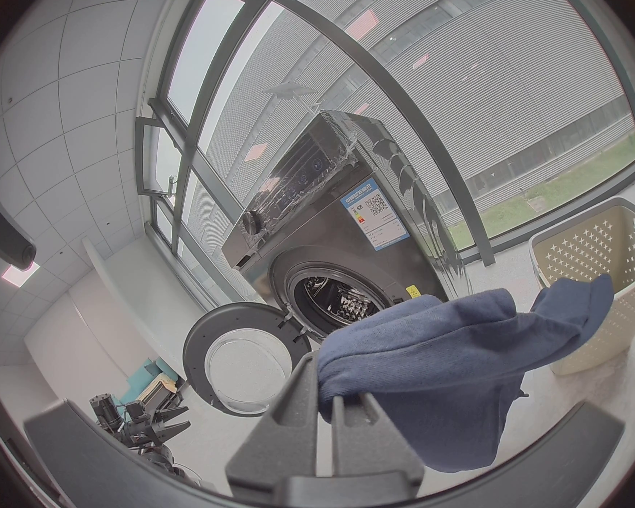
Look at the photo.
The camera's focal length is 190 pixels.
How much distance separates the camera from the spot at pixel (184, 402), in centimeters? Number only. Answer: 185.6
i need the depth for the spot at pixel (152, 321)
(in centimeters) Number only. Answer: 268.4
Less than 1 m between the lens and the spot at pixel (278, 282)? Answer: yes
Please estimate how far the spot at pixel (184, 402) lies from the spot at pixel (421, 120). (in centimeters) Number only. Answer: 372.0
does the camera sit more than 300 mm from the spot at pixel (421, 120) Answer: yes
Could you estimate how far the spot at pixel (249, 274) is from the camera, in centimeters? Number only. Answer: 62.5
